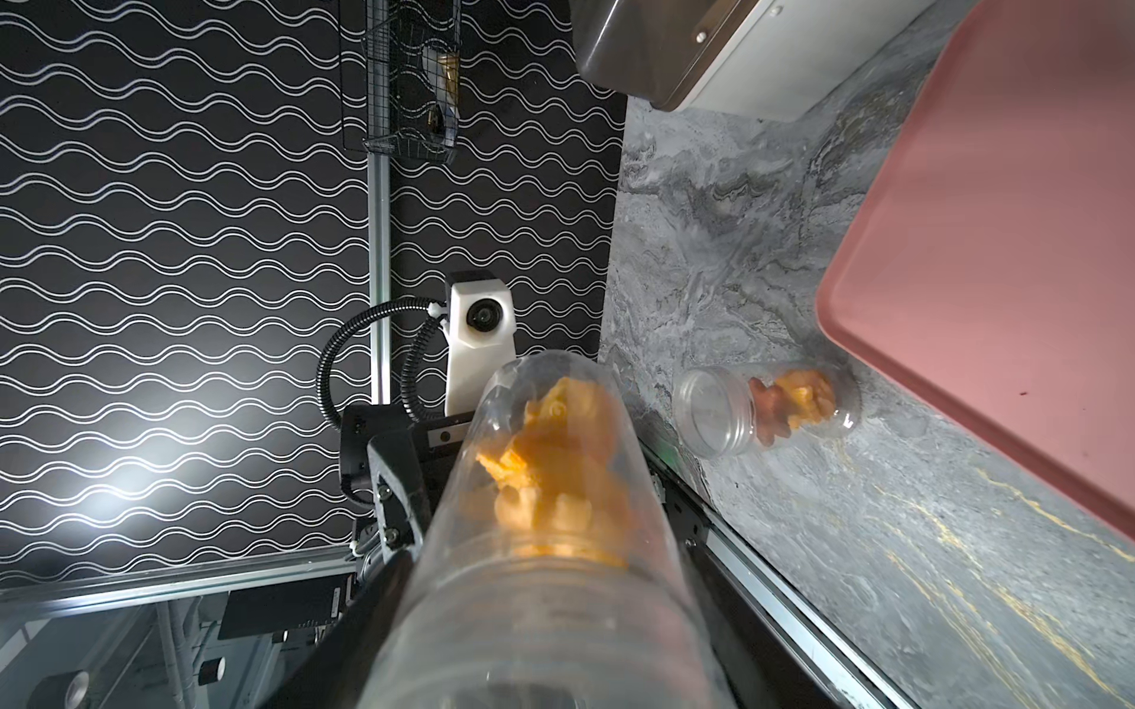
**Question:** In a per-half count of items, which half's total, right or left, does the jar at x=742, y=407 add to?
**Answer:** right

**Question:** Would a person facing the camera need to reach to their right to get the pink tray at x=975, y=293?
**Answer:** no

